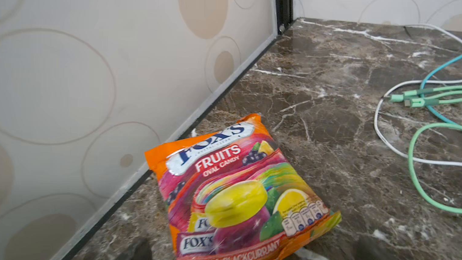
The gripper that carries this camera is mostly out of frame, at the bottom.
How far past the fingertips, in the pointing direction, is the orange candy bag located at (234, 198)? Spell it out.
three inches
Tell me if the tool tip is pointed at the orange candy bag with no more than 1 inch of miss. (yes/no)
no
